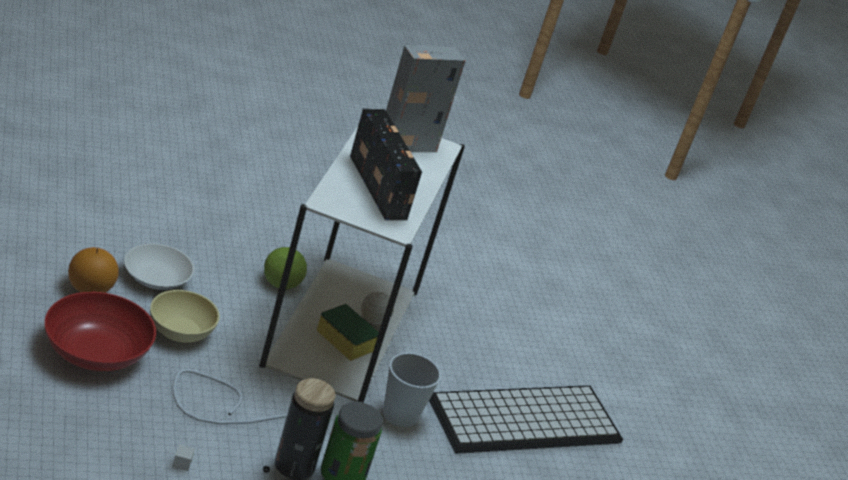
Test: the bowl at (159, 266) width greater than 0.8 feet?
No.
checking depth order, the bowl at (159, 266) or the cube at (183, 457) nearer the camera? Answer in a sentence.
From the camera's viewpoint, the closer of the bowl at (159, 266) and the cube at (183, 457) is the cube.
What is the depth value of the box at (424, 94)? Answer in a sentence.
The box at (424, 94) lies at roughly 7.8 feet from the camera.
